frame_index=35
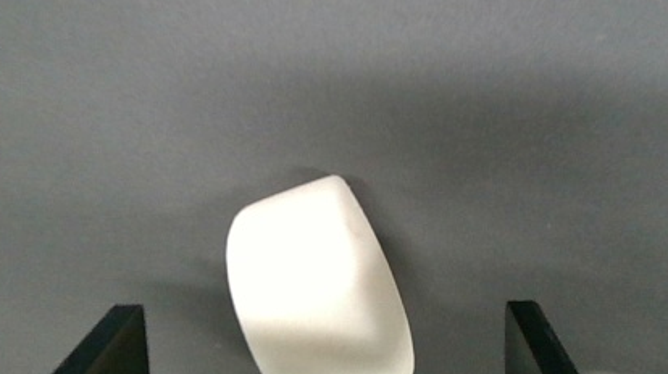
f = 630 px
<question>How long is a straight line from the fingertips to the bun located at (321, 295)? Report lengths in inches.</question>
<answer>0.8in</answer>
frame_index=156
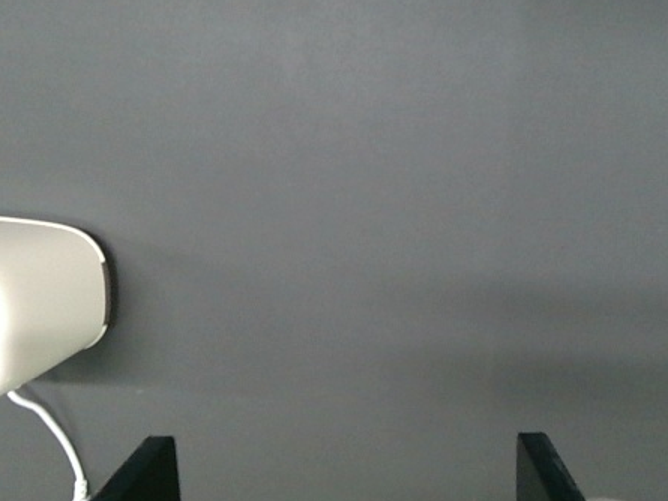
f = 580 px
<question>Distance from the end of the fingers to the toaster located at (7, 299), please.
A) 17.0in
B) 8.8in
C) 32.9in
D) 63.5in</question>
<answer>A</answer>
